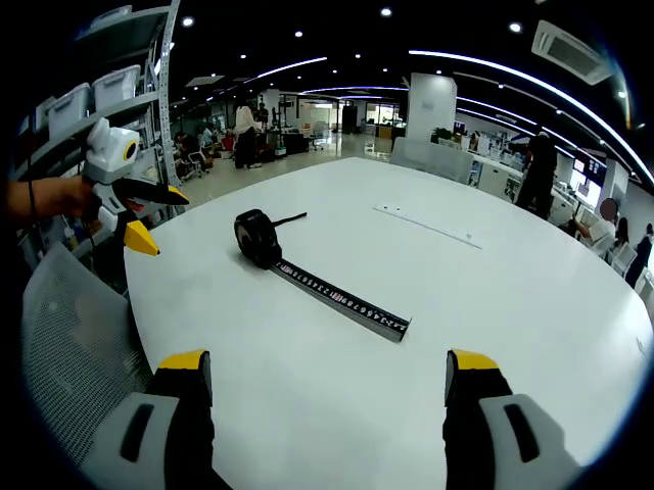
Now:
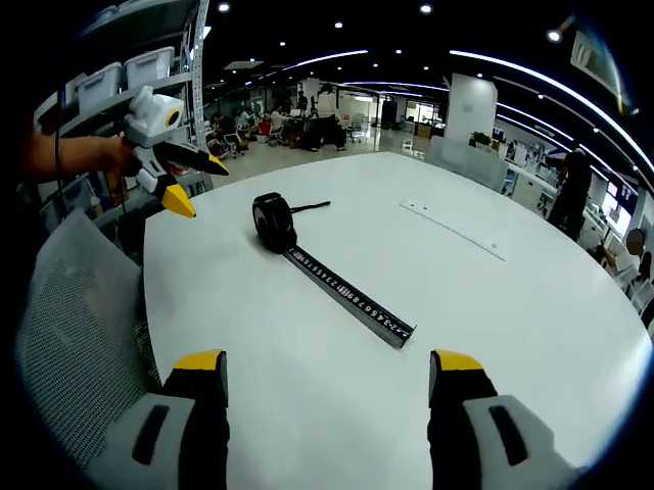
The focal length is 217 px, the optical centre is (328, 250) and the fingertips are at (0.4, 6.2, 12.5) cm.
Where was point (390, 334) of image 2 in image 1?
[388, 329]
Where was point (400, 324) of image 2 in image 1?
[396, 319]
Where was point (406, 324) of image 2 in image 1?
[401, 318]
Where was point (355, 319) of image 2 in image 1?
[350, 320]
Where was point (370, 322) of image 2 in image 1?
[366, 321]
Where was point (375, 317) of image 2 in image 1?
[371, 317]
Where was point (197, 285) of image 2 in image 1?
[186, 308]
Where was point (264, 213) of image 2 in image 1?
[247, 231]
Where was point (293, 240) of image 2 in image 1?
[279, 254]
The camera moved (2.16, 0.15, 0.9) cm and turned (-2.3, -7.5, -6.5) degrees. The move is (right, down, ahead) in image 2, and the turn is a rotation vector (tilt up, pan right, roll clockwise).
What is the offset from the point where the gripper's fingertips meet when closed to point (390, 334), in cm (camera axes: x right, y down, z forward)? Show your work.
Match in image 1: (388, 329)
Lens distortion: too large to triangulate
Estimated depth ≈ 22.7 cm
Right of the camera ≈ 7.1 cm
Down from the camera ≈ 9.6 cm
Offset = (right, down, depth) − fingertips = (7.1, 9.6, 22.7) − (0.4, 6.2, 12.5) = (6.7, 3.4, 10.2) cm
If I closed now, would that point be between the fingertips? no
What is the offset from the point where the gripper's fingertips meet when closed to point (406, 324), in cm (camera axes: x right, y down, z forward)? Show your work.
Match in image 1: (401, 318)
Lens distortion: too large to triangulate
Estimated depth ≈ 23.4 cm
Right of the camera ≈ 9.1 cm
Down from the camera ≈ 8.7 cm
Offset = (right, down, depth) − fingertips = (9.1, 8.7, 23.4) − (0.4, 6.2, 12.5) = (8.7, 2.5, 10.9) cm
If I closed now, would that point be between the fingertips? no
